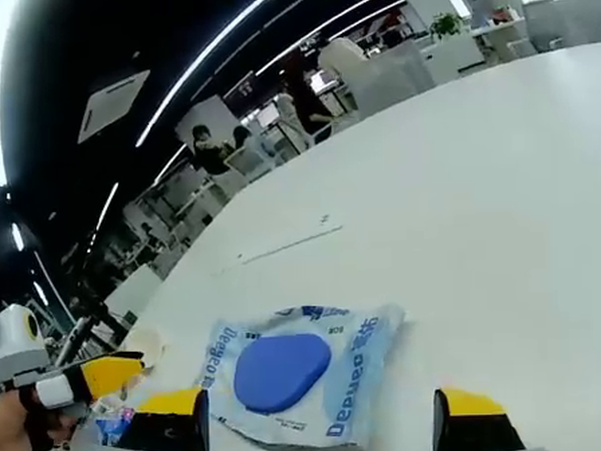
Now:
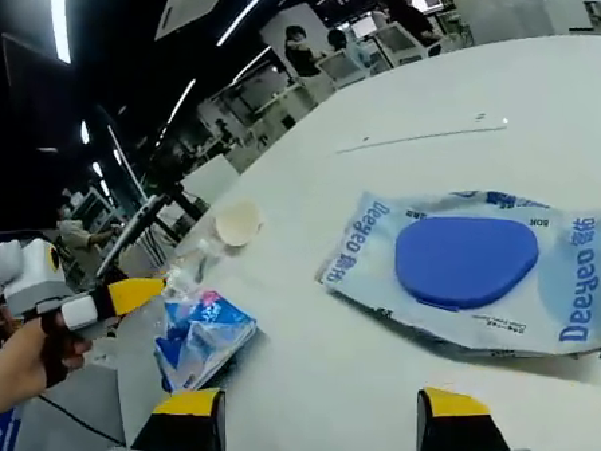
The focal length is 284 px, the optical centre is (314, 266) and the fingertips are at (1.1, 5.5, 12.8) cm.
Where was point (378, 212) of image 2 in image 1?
[228, 337]
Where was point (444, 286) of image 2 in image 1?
[259, 397]
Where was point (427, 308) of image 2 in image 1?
[250, 414]
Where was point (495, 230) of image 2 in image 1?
[297, 344]
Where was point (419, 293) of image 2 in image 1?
[245, 403]
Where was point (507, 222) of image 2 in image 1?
[308, 335]
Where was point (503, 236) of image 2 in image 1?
[302, 350]
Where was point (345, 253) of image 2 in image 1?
[207, 374]
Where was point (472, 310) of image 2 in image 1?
[277, 414]
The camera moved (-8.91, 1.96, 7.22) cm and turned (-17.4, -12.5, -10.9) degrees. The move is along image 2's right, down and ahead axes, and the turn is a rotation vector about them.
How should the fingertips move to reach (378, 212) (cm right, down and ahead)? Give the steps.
Match in image 1: (228, 337)
Lens distortion: too large to triangulate
Estimated depth ≈ 24.5 cm
Right of the camera ≈ 5.7 cm
Down from the camera ≈ -4.7 cm
From the fingertips = (right, down, depth) - fingertips = (5.7, -4.7, 24.5) - (1.1, 5.5, 12.8) = (4.6, -10.2, 11.7) cm
If I closed now, would that point be between the fingertips? no
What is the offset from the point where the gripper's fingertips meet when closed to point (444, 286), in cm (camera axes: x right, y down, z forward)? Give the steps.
Match in image 1: (259, 397)
Lens distortion: too large to triangulate
Estimated depth ≈ 16.2 cm
Right of the camera ≈ 8.0 cm
Down from the camera ≈ 1.3 cm
From the fingertips = (right, down, depth) - fingertips = (8.0, 1.3, 16.2) - (1.1, 5.5, 12.8) = (6.9, -4.2, 3.4) cm
If I closed now, would that point be between the fingertips? no
